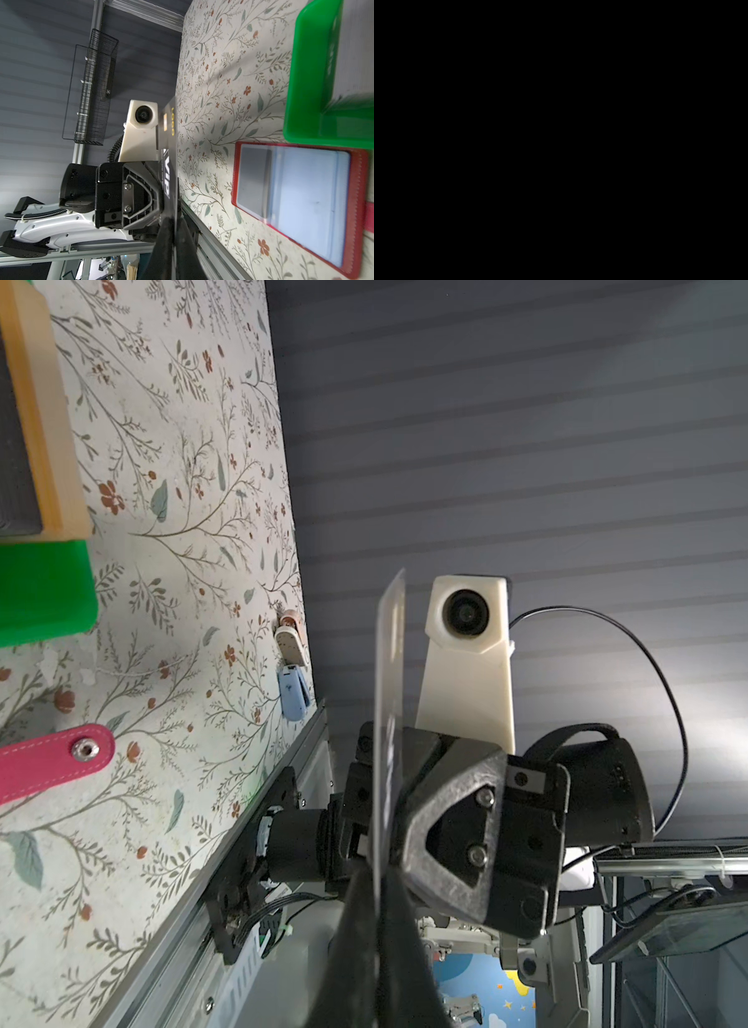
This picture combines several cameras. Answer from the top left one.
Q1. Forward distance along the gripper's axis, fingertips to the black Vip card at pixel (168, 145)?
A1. 2.5cm.

